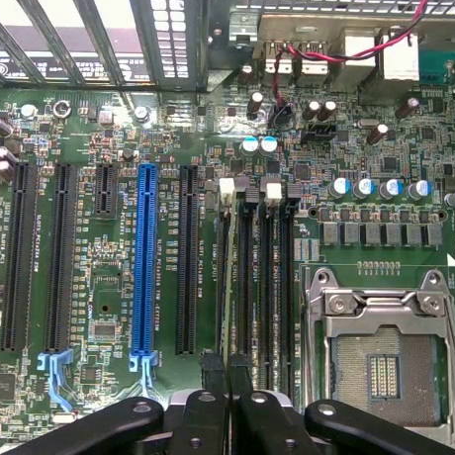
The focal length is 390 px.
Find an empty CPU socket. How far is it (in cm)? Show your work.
Position in the image: (384, 360)
Endpoints: (327, 348), (452, 348)
Size in the image = 452 - 327 = 125 px
Actual size ~ 6.0 cm
Distance = focal length * actual size / size in the image = 390 * 6.0 / 125 = 18.7 cm
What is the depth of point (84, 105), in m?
0.202
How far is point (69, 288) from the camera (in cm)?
18.9
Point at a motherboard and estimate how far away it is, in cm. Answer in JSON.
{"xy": [118, 377], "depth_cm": 18.5}
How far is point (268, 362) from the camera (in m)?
0.186
